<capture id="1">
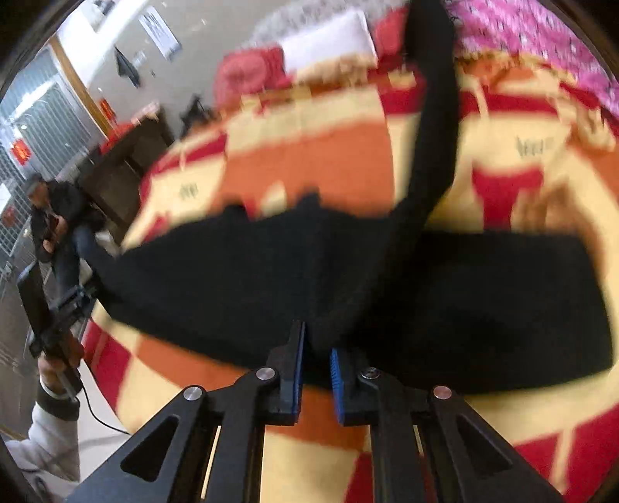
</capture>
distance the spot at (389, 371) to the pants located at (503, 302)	78mm
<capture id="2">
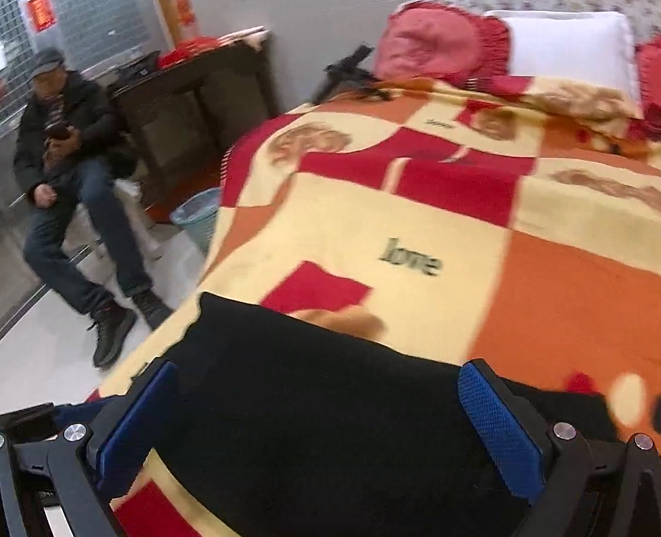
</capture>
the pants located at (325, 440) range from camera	176mm
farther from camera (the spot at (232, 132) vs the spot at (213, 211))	The spot at (232, 132)
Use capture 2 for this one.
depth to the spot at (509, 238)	251mm
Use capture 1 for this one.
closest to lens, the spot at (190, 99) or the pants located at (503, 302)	The pants located at (503, 302)
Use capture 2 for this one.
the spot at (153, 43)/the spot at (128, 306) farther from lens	The spot at (153, 43)
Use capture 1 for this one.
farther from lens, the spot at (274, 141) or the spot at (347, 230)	The spot at (274, 141)
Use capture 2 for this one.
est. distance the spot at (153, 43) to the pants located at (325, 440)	2555mm
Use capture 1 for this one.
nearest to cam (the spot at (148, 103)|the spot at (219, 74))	The spot at (219, 74)
